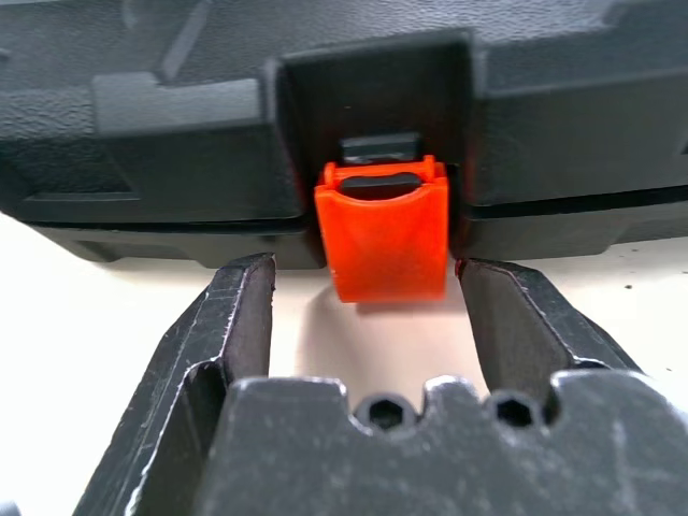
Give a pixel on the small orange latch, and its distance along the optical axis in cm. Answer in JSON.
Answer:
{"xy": [384, 242], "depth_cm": 8.9}

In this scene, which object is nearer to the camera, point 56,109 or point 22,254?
point 56,109

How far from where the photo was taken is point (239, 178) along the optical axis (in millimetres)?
86

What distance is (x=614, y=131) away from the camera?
7.1 cm

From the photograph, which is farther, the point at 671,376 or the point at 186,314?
the point at 671,376

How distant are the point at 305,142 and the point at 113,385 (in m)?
0.093

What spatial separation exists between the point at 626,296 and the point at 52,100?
145 millimetres

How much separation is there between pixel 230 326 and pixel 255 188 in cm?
3.3

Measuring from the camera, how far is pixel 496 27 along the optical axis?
6.8 cm

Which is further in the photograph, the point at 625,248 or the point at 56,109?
the point at 625,248

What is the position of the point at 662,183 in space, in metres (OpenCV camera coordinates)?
(0.062, -0.014, 0.080)

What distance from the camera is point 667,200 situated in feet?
0.271

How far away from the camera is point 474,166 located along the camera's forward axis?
80 millimetres

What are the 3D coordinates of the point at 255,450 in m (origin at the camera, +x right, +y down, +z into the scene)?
(-0.010, 0.024, 0.051)

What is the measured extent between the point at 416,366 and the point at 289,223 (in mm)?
50

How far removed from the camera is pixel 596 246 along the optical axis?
10.7cm

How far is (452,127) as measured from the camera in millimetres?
81

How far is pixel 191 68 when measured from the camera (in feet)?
0.259
